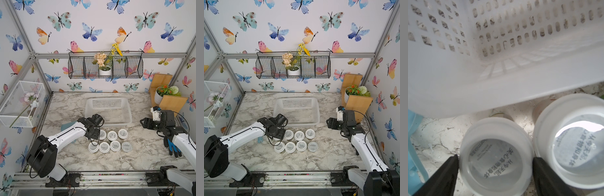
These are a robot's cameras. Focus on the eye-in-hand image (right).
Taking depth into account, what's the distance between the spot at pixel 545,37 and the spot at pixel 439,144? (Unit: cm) Close to 21.7 centimetres.
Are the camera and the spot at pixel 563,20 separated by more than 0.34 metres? no
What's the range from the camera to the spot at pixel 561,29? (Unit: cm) 14.4 centimetres from the camera.
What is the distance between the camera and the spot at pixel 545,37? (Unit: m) 0.145 metres from the camera.
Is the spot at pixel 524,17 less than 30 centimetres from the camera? yes
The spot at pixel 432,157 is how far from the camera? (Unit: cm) Approximately 17.5 centimetres.
